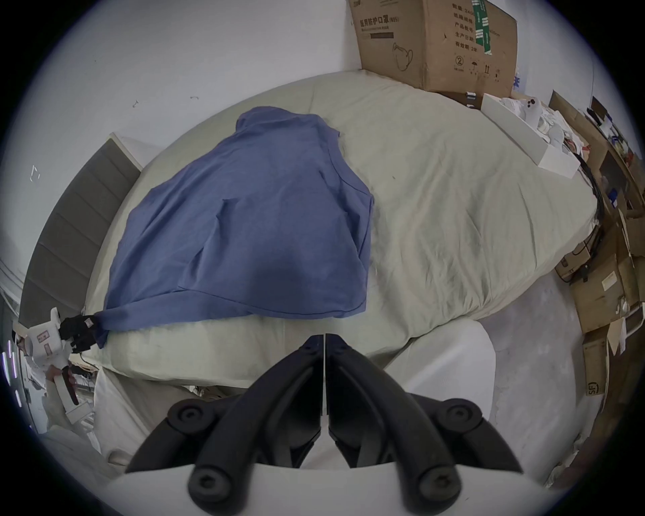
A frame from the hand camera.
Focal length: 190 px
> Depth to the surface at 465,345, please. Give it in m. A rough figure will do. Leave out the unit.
0.13
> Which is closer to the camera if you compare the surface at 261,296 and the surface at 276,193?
surface at 261,296
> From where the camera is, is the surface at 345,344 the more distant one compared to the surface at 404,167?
No
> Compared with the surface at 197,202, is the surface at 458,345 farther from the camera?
No
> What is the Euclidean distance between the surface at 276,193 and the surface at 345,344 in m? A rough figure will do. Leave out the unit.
0.23
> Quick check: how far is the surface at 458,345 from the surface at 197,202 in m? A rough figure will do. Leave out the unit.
0.44
